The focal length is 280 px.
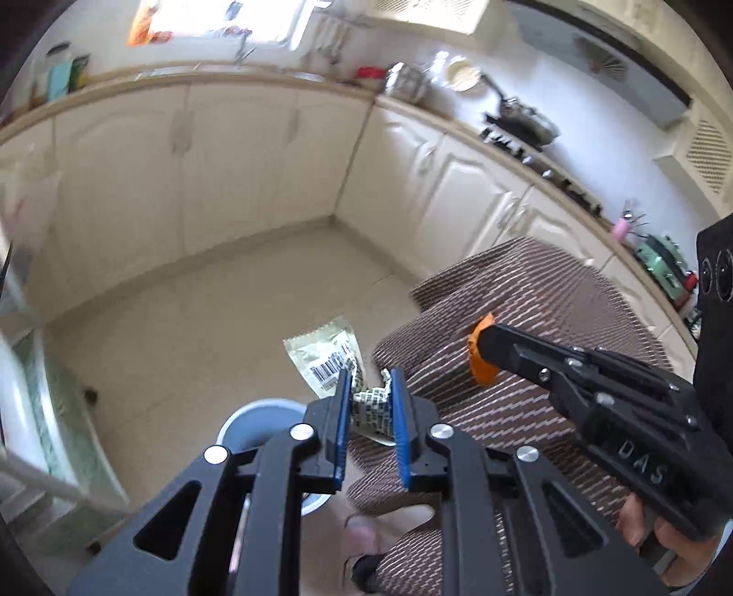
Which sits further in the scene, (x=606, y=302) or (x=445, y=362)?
(x=606, y=302)

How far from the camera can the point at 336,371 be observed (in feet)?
0.430

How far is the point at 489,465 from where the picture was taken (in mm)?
65

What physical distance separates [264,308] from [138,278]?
531 millimetres

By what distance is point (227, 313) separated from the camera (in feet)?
3.069

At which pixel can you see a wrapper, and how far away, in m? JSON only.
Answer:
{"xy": [328, 356], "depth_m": 0.136}

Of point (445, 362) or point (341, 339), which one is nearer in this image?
point (341, 339)

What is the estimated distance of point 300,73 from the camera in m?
1.152

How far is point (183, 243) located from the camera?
0.881 metres

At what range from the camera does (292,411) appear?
0.538 meters

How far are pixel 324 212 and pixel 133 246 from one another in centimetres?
97.3

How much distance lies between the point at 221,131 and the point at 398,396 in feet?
3.180

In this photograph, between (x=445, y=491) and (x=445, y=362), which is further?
(x=445, y=362)

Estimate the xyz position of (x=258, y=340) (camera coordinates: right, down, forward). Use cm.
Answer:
(-38.0, 12.0, 91.5)

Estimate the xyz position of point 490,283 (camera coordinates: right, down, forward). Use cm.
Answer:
(15.6, -2.9, 33.7)

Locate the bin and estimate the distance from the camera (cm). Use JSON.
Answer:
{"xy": [256, 422], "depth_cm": 54.2}

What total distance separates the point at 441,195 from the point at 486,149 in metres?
0.281

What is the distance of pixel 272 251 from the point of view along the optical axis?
1239 millimetres

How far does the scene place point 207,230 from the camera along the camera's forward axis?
3.079ft
